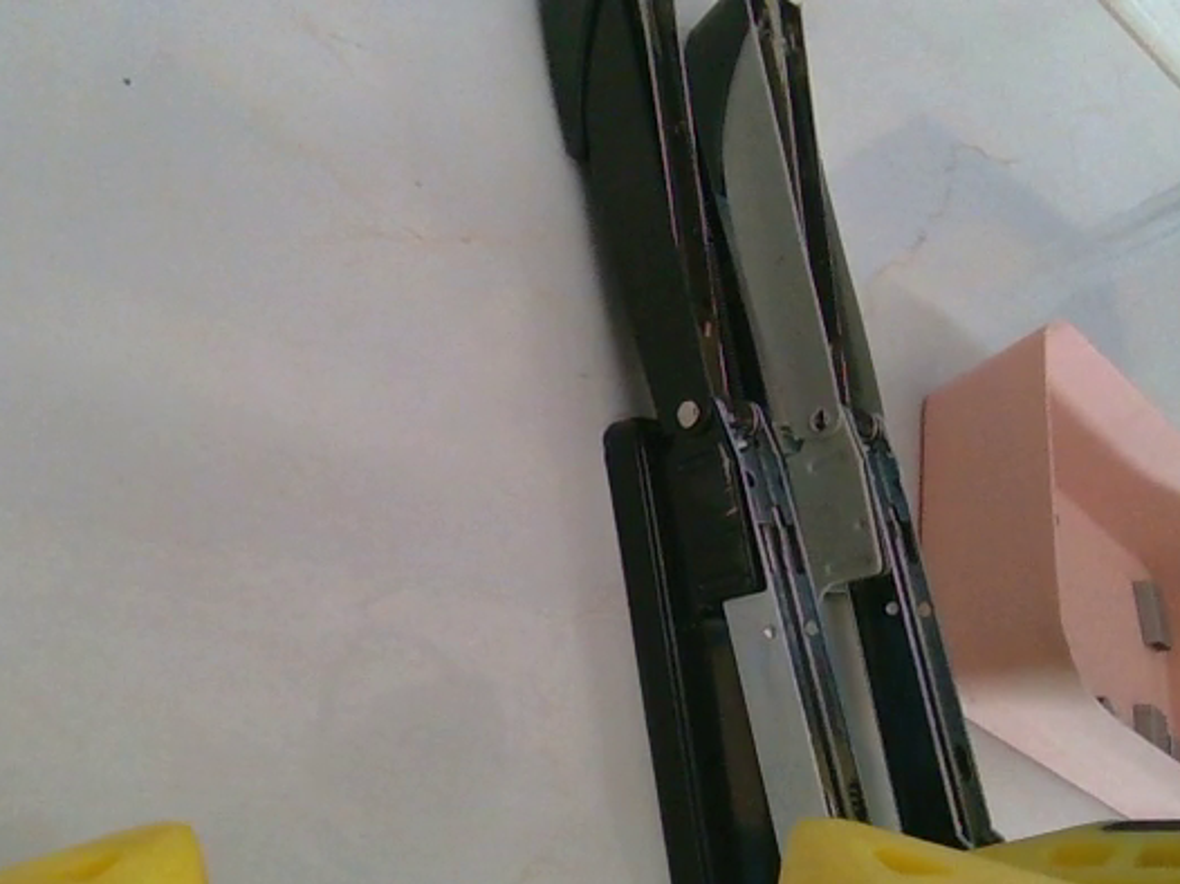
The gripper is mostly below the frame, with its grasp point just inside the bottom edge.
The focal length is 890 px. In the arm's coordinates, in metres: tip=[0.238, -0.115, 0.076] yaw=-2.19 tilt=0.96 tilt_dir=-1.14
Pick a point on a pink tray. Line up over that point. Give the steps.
Pink tray: at (1039, 517)
Where the gripper would land: (268, 862)
Error right in the image ≈ 0.197 m
Error up in the image ≈ 0.085 m
Image right, in the arm's axes = (cos(yaw), sin(yaw)) = (cos(-2.19), sin(-2.19)) = (-0.580, -0.814)
Image up, in the arm's axes = (-sin(yaw), cos(yaw)) = (0.814, -0.580)
Move = error right × image right + error up × image up = 0.197 × (-0.580, -0.814) + 0.085 × (0.814, -0.580) = (-0.045, -0.210) m
New position = tip + move = (0.238, -0.115) + (-0.045, -0.210) = (0.193, -0.325) m
Distance to move = √((-0.045)² + (-0.210)²) = 0.215 m
Lined up before moving (within 0.02 m)? 0.215 ≥ 0.02, so no
